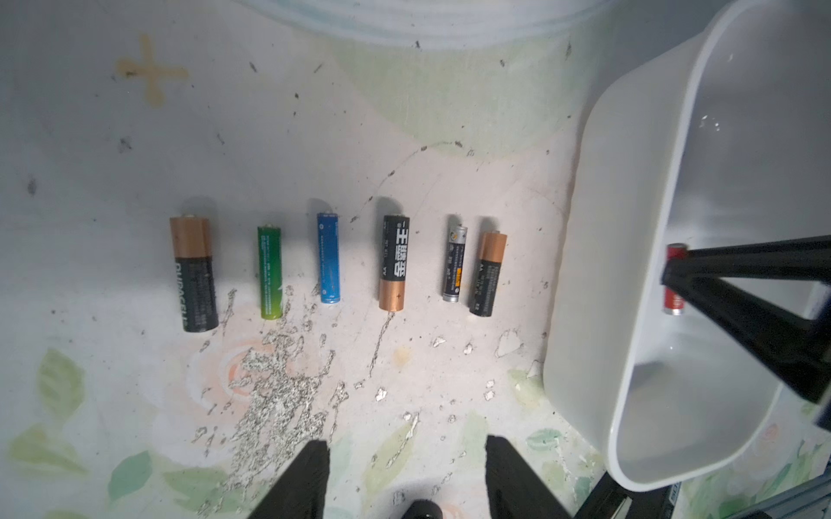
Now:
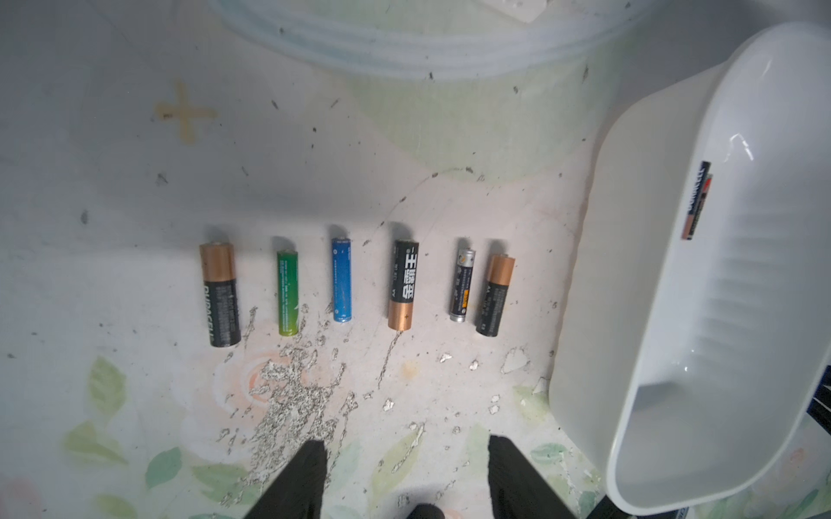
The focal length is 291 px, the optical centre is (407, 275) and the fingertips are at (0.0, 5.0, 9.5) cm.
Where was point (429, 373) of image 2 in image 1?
[423, 358]
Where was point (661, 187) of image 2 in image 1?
[649, 159]
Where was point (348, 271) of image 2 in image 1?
[336, 249]
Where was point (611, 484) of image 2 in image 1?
[613, 461]
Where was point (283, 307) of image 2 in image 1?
[265, 287]
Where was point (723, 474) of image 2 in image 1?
[712, 447]
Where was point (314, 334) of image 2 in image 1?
[300, 318]
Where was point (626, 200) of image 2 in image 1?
[613, 174]
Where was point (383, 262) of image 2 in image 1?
[372, 240]
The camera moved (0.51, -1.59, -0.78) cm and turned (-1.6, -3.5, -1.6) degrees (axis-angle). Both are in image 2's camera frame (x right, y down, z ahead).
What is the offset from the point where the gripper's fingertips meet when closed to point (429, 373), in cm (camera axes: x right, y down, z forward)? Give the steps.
Same point in image 1: (423, 358)
Lens distortion: small, but non-square pixels can throw off triangulation
Depth by eye: about 19.3 cm
Right of the camera: about 1.5 cm
Down from the camera: about 6.0 cm
Offset = (right, down, depth) - fingertips = (1.5, 6.0, 19.3) - (0.0, 5.0, 9.5) = (1.5, 1.0, 9.8) cm
Is that point where the fingertips would close? no
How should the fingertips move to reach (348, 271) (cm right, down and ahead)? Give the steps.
Same point in image 1: (336, 249)
Lens distortion: small
With the camera's turn undone = (336, 249) rotated by (1.6, 3.5, 1.6) degrees = (355, 239)
Disparity in y = 239 - 271 = -32 px
Pixels from centre = 239 - 275 = -36 px
Depth = (focal length * move down - pixels from centre * move ahead) / disparity = (291 * (-1.59) - (-36) * (-0.78)) / (-32) = (-462.69 - 28.08) / (-32) = -490.77 / (-32) = 15.3 cm
Right of the camera = (x - centre x) * depth / focal length = (348 - 407) * 15.3 / 291 = -3.1 cm
Down from the camera = (y - centre y) * depth / focal length = (271 - 275) * 15.3 / 291 = -0.2 cm
Offset = (right, down, depth) - fingertips = (-3.1, -0.2, 15.3) - (0.0, 5.0, 9.5) = (-3.1, -5.2, 5.8) cm
Is that point where the fingertips would close? no
